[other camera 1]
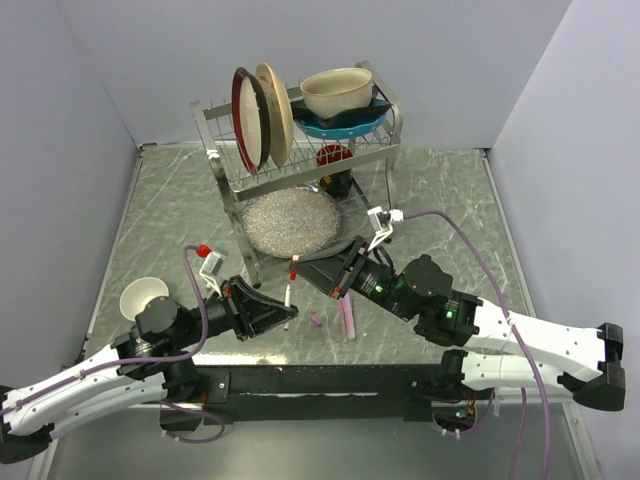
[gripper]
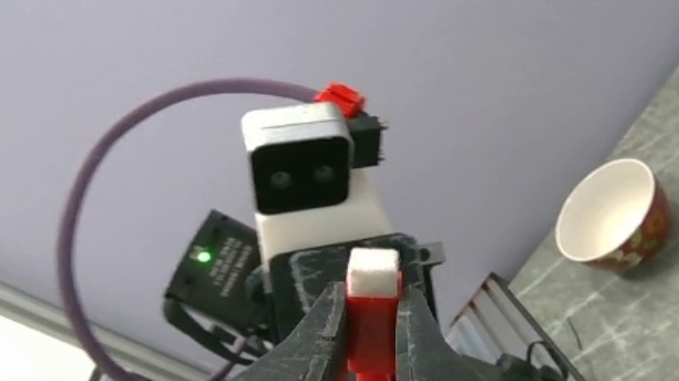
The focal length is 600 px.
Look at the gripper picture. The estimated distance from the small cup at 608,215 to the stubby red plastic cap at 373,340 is 53.9 cm.
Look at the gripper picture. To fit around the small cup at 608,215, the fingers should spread 11.6 cm.
